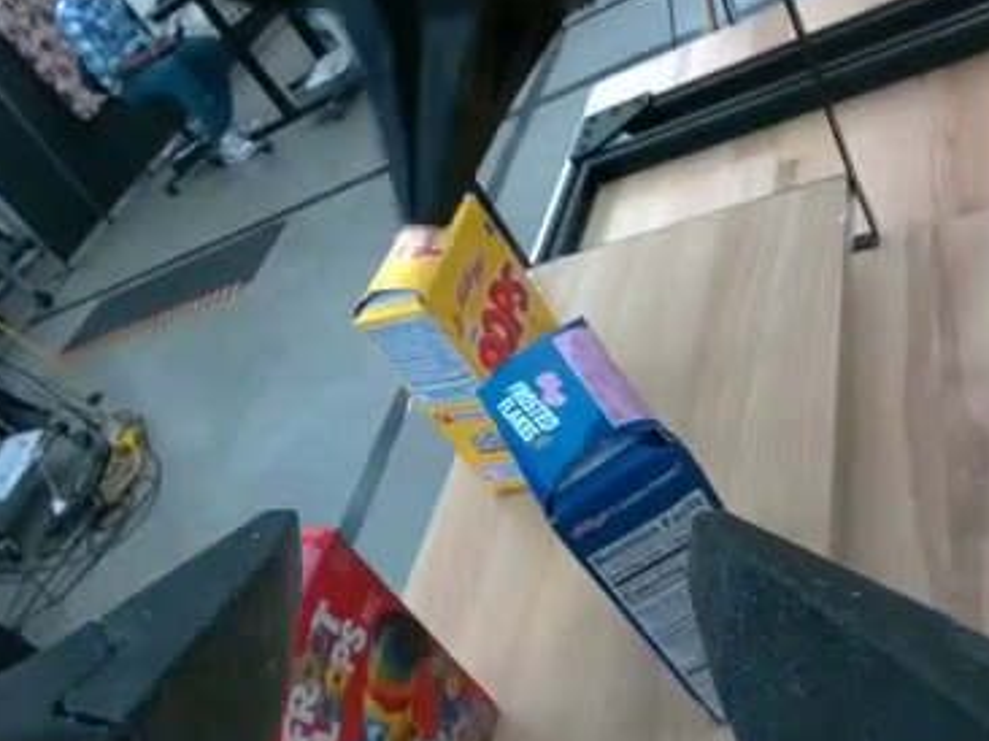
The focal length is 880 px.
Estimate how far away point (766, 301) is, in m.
0.417
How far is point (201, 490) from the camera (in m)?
2.545
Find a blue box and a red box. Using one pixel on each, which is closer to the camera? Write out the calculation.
Blue box: pixel (617, 480), depth ~ 22.8 cm
Red box: pixel (390, 712), depth ~ 29.2 cm
Compare the depths: 22.8 < 29.2
Closer: blue box
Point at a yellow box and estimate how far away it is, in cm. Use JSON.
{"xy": [449, 309], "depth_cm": 36.2}
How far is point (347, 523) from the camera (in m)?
2.018
